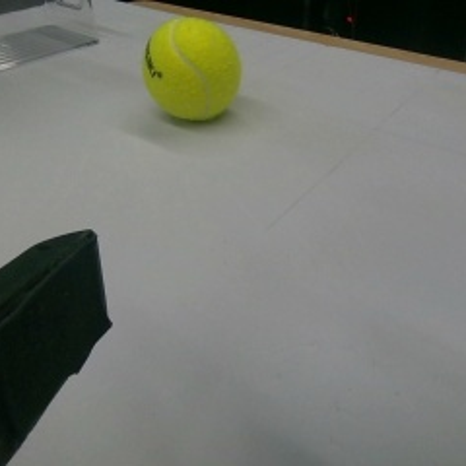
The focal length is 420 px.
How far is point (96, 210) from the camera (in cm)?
22.0
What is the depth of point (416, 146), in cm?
27.8
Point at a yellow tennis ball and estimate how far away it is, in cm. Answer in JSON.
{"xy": [191, 66], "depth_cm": 25.7}
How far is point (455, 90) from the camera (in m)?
0.351
